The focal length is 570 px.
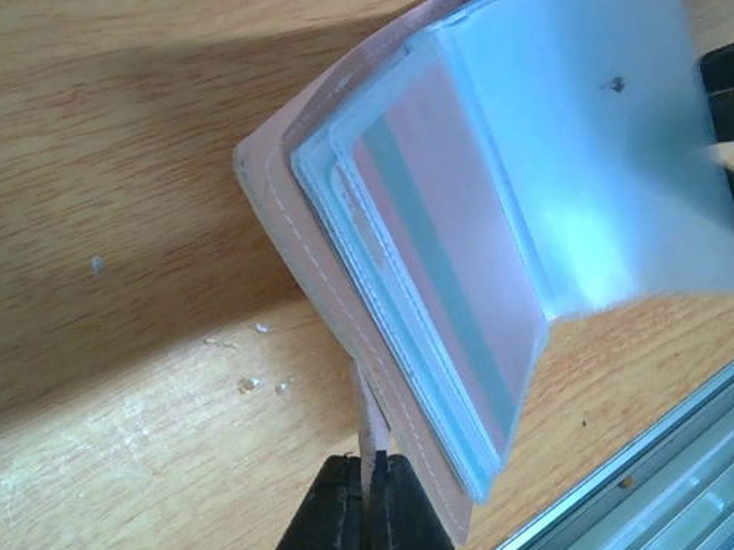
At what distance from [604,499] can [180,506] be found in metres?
0.18

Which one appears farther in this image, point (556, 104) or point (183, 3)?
point (556, 104)

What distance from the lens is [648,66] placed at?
14.9cm

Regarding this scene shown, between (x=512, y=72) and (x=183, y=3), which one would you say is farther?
(x=512, y=72)

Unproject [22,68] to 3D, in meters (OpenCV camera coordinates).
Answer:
(-0.064, -0.039, 0.106)

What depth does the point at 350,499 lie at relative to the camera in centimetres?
7.7

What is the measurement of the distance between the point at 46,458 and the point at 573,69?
0.16m

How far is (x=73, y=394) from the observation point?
0.12 m

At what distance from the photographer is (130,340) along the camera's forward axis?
0.407 ft

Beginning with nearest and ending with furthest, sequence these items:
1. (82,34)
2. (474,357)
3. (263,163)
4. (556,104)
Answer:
(263,163) < (82,34) < (474,357) < (556,104)

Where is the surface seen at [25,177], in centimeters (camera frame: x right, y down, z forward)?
(-6.6, -1.9, 10.9)

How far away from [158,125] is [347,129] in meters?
0.04

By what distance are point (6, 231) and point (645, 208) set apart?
0.515 ft

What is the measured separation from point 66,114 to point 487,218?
9.7 cm

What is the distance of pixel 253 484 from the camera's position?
145 mm

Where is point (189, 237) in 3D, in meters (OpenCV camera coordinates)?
(-0.039, -0.008, 0.127)

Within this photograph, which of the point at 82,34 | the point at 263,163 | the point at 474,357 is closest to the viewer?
the point at 263,163

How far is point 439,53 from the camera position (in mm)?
137

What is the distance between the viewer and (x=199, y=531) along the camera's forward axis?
0.459ft

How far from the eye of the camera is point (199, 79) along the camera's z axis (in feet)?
0.40

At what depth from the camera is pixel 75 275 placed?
0.12 metres

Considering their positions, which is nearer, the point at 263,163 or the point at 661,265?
the point at 263,163
